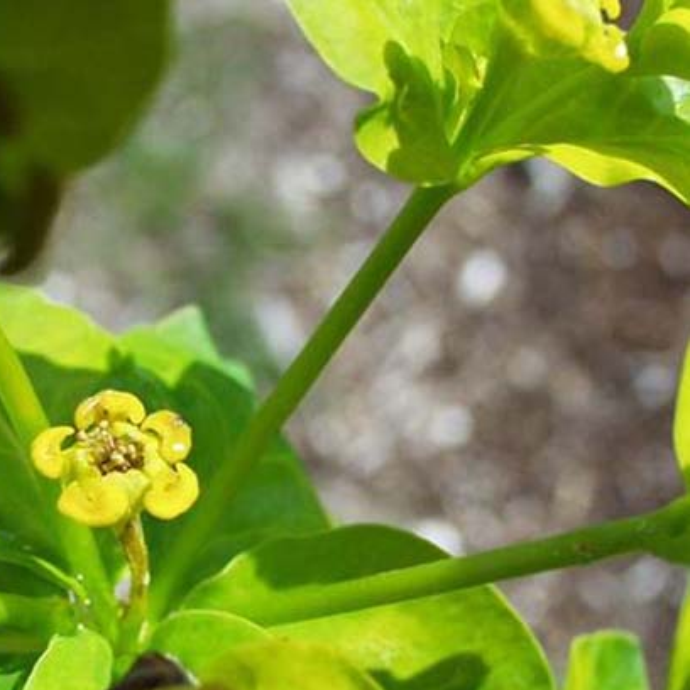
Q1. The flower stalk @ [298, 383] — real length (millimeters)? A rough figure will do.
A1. 24 millimeters

